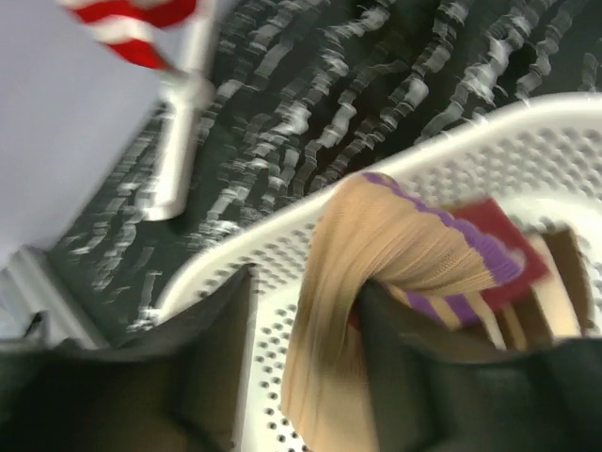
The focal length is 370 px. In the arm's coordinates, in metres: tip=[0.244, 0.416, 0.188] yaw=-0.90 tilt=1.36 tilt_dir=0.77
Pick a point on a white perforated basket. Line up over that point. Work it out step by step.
White perforated basket: pixel (531, 155)
Where the gripper would land: (393, 342)
Gap right in the picture ≈ 0.117 m
Gap up in the picture ≈ 0.100 m
Picture right, in the arm's axes = (cos(yaw), sin(yaw)) = (cos(-0.90), sin(-0.90)) = (0.622, -0.783)
Picture up, in the arm's axes = (-sin(yaw), cos(yaw)) = (0.783, 0.622)
Move = gap right × picture right + gap up × picture up = 0.117 × (0.622, -0.783) + 0.100 × (0.783, 0.622) = (0.151, -0.029) m
Goal = tip + move = (0.244, 0.416) + (0.151, -0.029) = (0.395, 0.387) m
Distance to move = √(0.151² + (-0.029)²) = 0.154 m
Lined up before moving (within 0.02 m)? 0.154 ≥ 0.02, so no
